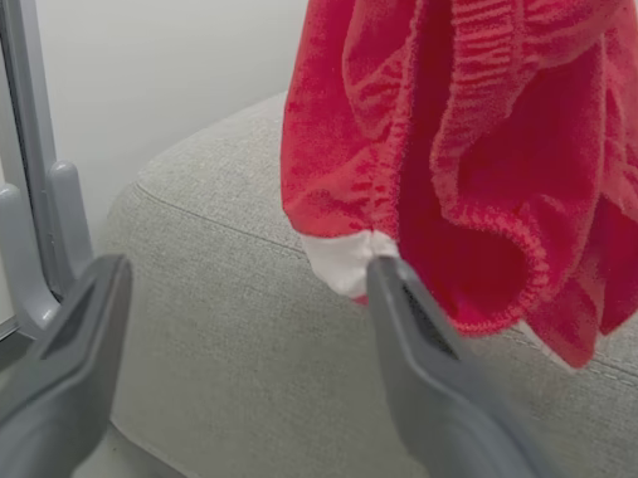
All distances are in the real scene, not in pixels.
**Question:** how far is it the spot at (352,388) to the spot at (52,411)
Round it. Reply in plain English.
**Answer:** Around 11 in.

**Question:** how far is it the spot at (423,97) to the spot at (96,339)
Round it. Reply in plain English.
**Answer:** Around 4 in.

**Question:** how far is it the spot at (279,318) to the spot at (43,218)
Round it. Reply in plain English.
**Answer:** Around 18 in.

